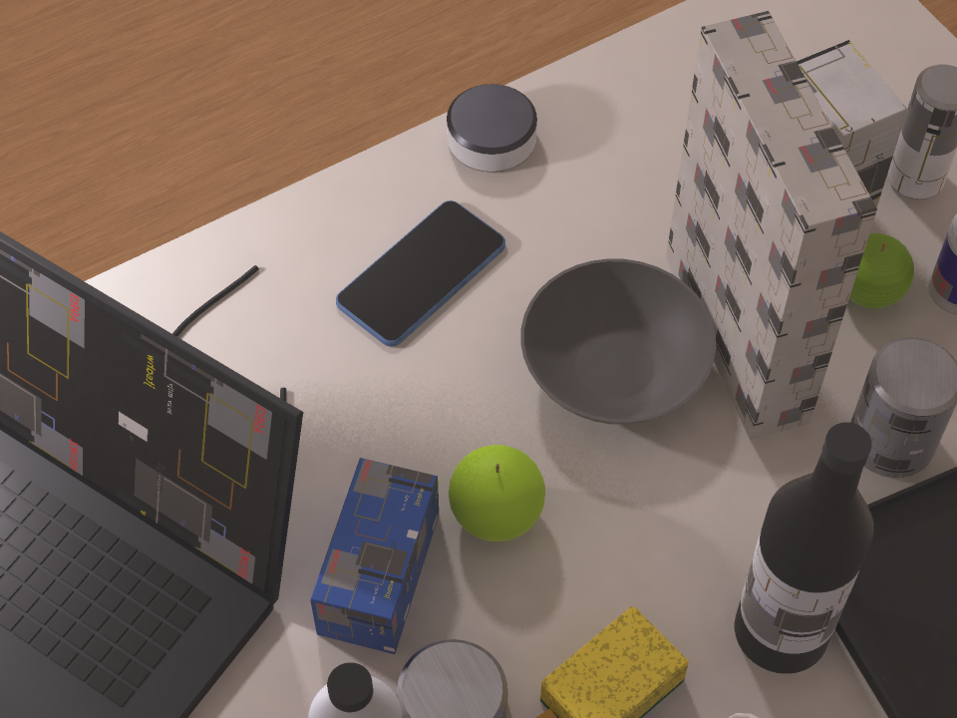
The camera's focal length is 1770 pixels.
Input: how far away is the spot at pixel (825, 657) from the camera in this shot
Answer in m. A rough figure will do.
Output: about 1.4 m
Input: how far away is the spot at pixel (447, 651) from the camera in this shot
Answer in m. A rough figure will do.
Output: about 1.4 m
Input: how far away is the box seen at (376, 555) from the camera in this shot
Answer in m. A rough figure will do.
Output: about 1.4 m
Input: how far away is the spot at pixel (493, 184) from the camera in this shot
Answer in m. A rough figure will do.
Output: about 1.7 m
Input: how far away is the spot at pixel (123, 426) from the camera in this shot
Answer in m. A rough figure will do.
Output: about 1.4 m
Input: how far away is the bottle seen at (807, 558) from the camera in this shot
Answer in m. A rough figure will do.
Output: about 1.2 m
Input: Depth of the phone seen at (420, 273) from the viewer? Answer in m. A rough figure will do.
Output: about 1.6 m
